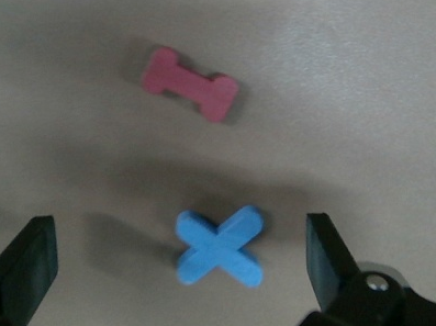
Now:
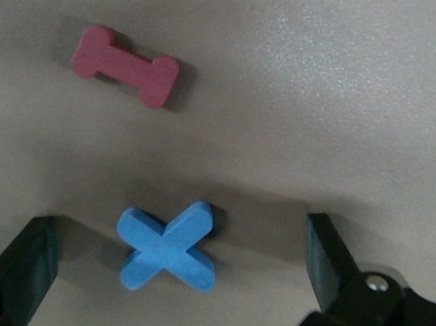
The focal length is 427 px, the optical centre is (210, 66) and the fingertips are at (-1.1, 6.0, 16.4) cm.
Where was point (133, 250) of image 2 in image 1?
[188, 249]
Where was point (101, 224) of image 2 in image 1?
[159, 224]
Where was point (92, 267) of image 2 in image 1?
[147, 263]
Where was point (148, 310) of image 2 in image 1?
[199, 302]
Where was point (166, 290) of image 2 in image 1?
[218, 285]
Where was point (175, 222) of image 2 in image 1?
[228, 223]
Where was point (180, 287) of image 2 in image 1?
[231, 282]
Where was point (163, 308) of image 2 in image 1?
[213, 302]
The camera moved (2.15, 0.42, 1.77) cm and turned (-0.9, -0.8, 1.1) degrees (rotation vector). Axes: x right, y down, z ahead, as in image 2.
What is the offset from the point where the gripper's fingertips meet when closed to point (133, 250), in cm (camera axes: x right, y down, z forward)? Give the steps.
In image 1: (188, 249)
Lens distortion: small
Without the rotation = (188, 249) rotated by (0.9, 0.8, -1.1) degrees = (198, 241)
Parallax in x = 198 - 133 = 65 px
Pixels from centre = 198 - 210 = -12 px
Depth = (focal length * move right - pixels from centre * move ahead) / parallax = (427 * 2.15 - (-12) * 1.77) / 65 = (918.05 - (-21.24)) / 65 = 939.29 / 65 = 14.5 cm
Right of the camera = (x - centre x) * depth / focal length = (133 - 210) * 14.5 / 427 = -2.6 cm
Down from the camera = (y - centre y) * depth / focal length = (250 - 66) * 14.5 / 427 = 6.2 cm
Offset = (right, down, depth) - fingertips = (-2.6, 6.2, 14.5) - (-1.1, 6.0, 16.4) = (-1.5, 0.2, -1.9) cm
Would the fingertips close on that exact spot? yes
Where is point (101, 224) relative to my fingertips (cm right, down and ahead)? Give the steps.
In image 1: (159, 224)
Lens distortion: small
Without the rotation = (159, 224) rotated by (0.9, 0.8, -1.1) degrees = (168, 217)
Parallax in x = 168 - 101 = 67 px
Pixels from centre = 168 - 210 = -42 px
Depth = (focal length * move right - pixels from centre * move ahead) / parallax = (427 * 2.15 - (-42) * 1.77) / 67 = (918.05 - (-74.34)) / 67 = 992.39 / 67 = 14.8 cm
Right of the camera = (x - centre x) * depth / focal length = (101 - 210) * 14.8 / 427 = -3.8 cm
Down from the camera = (y - centre y) * depth / focal length = (224 - 66) * 14.8 / 427 = 5.5 cm
Offset = (right, down, depth) - fingertips = (-3.8, 5.5, 14.8) - (-1.1, 6.0, 16.4) = (-2.7, -0.5, -1.6) cm
Would the fingertips close on that exact spot? maybe
